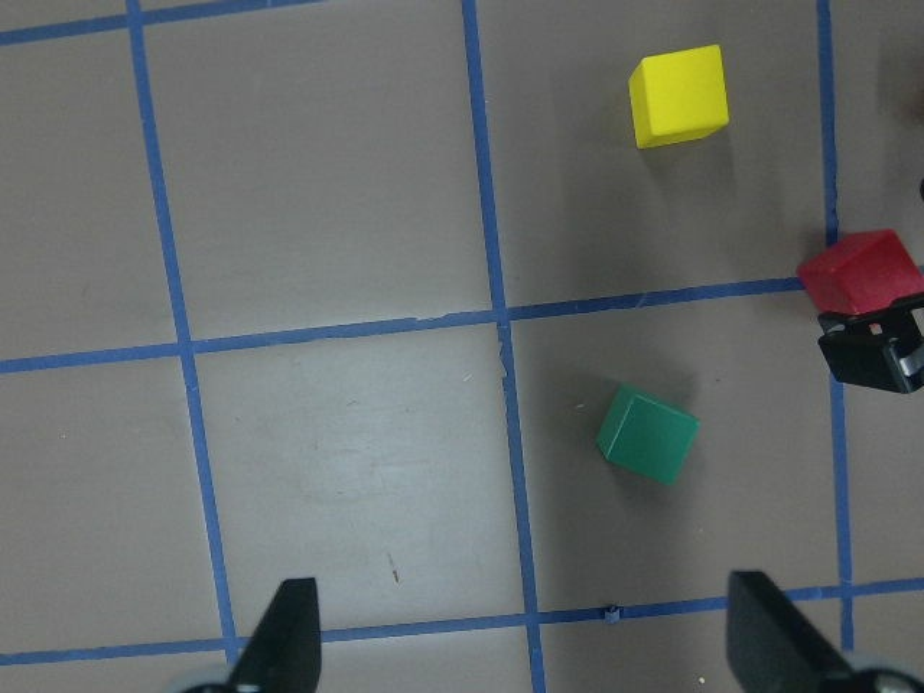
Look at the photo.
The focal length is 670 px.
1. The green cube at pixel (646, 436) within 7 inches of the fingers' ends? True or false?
false
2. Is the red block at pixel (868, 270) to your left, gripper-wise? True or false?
false
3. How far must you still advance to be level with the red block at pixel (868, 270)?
287 millimeters or so.
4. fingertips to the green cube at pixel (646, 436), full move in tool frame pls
You'd move 107 millimeters right, 34 millimeters down and 289 millimeters forward.
